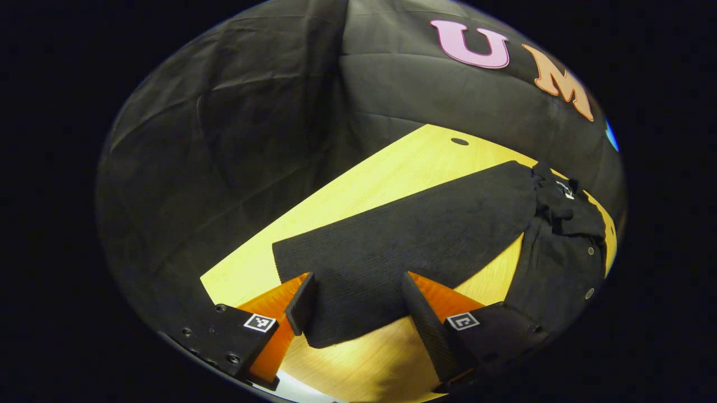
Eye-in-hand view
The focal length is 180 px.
[request] In this picture, how far from the camera is the black shirt at [425, 235]? No need to be exact.
[reply] About 16cm
[request] How far is the spot at pixel [351, 231] from where the picture was taken? No need to be exact.
[reply] About 17cm
[request] Tell me whether the yellow wooden table at [386, 173] is closer to the camera than the spot at pixel [301, 207].
[reply] No
[request] Give the 3D distance separating the black shirt at [425, 235] and the spot at pixel [301, 207]. No need to be exact.
[reply] About 14cm
[request] Estimate the distance from the camera to the spot at pixel [457, 240]. No need to be exact.
[reply] About 15cm
[request] For the spot at pixel [399, 250] and the spot at pixel [414, 178], whose distance to the camera is larger?
[reply] The spot at pixel [414, 178]
